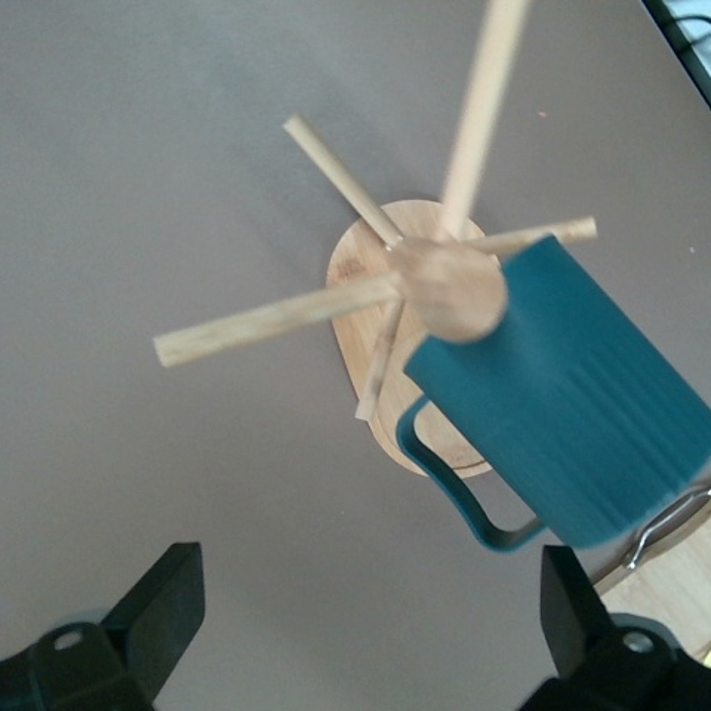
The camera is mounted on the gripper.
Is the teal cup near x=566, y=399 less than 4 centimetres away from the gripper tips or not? no
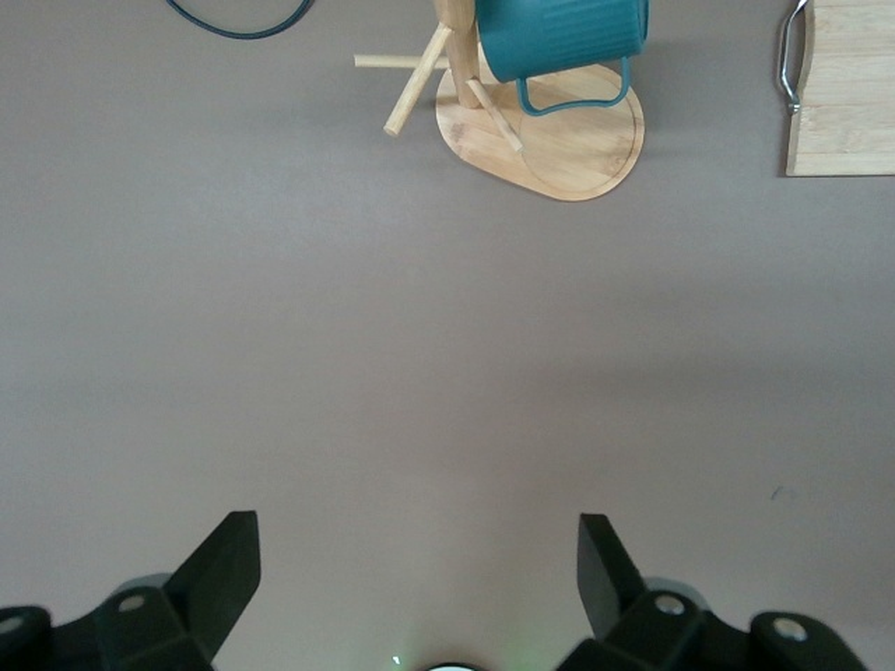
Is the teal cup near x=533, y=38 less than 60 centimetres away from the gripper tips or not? yes
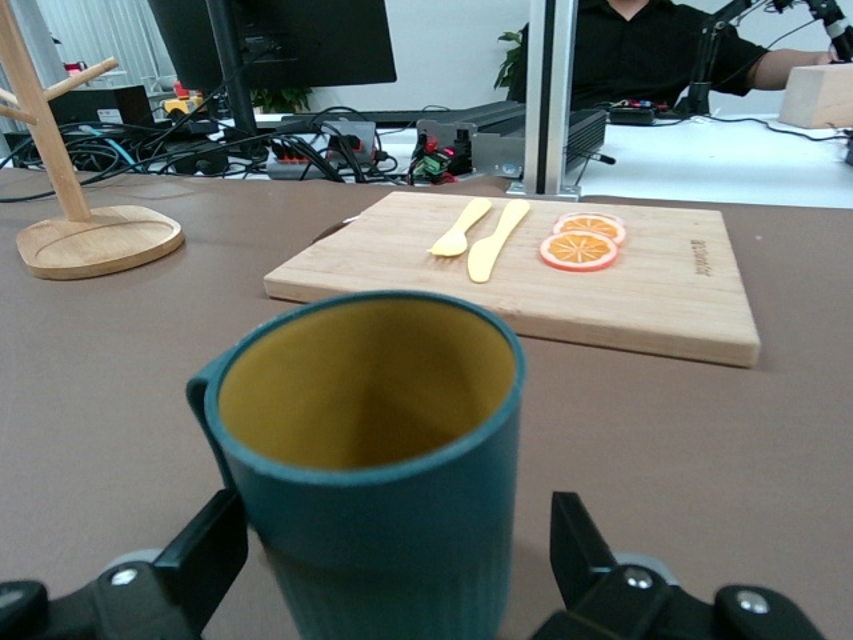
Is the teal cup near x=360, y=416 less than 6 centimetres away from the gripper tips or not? yes
